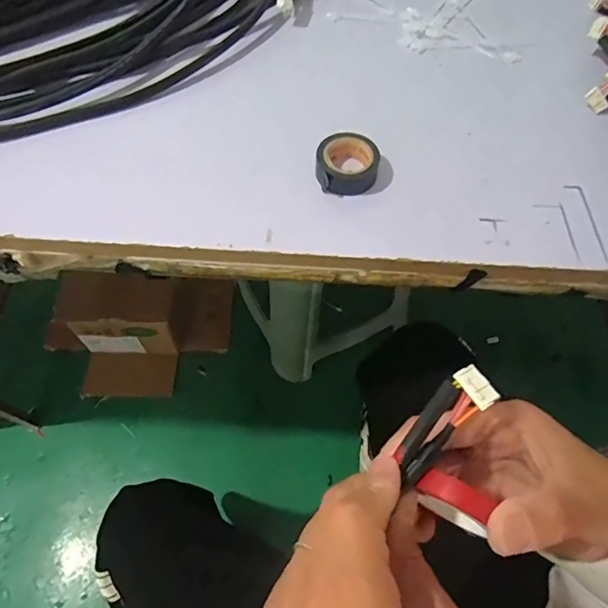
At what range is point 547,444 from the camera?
0.234 m

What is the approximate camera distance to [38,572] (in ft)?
2.959

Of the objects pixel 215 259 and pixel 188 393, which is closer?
pixel 215 259

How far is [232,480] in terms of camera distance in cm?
99.7

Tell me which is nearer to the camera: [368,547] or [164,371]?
[368,547]

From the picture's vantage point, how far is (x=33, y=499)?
97.9cm

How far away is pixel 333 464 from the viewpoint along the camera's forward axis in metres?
1.016

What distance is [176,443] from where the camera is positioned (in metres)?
1.026

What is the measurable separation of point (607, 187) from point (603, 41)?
0.140 meters

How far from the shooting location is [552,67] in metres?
0.422

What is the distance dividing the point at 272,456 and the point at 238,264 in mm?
771

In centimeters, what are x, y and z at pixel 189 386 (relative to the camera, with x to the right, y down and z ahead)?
(-26.5, 19.1, 109.5)

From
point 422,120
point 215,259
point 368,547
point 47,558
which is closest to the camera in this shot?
point 368,547

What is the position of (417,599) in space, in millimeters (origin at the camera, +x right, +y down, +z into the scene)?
(46, 119, 191)

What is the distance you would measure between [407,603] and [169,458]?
900mm

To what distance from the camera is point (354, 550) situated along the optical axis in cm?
17.0

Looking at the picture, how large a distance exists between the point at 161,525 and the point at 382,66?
0.571 m

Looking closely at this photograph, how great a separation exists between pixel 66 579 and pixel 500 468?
3.139 feet

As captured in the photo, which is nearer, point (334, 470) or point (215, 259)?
point (215, 259)

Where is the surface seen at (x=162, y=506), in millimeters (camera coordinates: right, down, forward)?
(-176, 252, 592)

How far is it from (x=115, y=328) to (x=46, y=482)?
34.8cm

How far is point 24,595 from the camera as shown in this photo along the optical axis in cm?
88.3

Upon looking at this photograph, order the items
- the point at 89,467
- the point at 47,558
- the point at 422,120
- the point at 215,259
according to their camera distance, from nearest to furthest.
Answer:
the point at 215,259 → the point at 422,120 → the point at 47,558 → the point at 89,467
